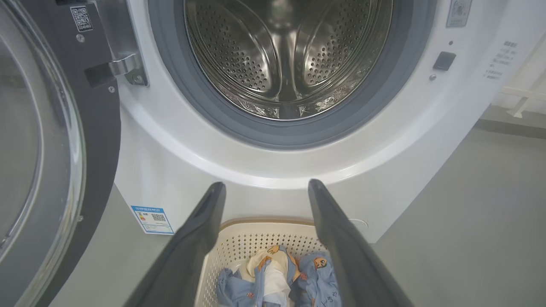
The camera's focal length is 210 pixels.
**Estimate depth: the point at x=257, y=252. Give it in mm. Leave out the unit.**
464

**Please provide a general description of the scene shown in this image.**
A white front-loading washing machine stands on a grey floor with its round door open, revealing a shiny metal drum. Below the opening is a light-coloured perforated container holding blue and cream fabric items. Two dark gripper fingers extend into the view from the bottom edge.

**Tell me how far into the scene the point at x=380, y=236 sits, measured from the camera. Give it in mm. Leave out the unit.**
522

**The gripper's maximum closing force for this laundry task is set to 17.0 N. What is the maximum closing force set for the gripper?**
17.0 N

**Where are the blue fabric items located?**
In the light-coloured perforated basket

